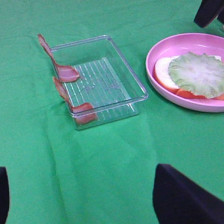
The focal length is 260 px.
From where this photo was taken, how far away is the bacon tray at (123,79)? Give it in m.

0.515 metres

How far do I shift left or right to line up with the bacon tray at (123,79)? Give it in m.

0.091 metres to the right

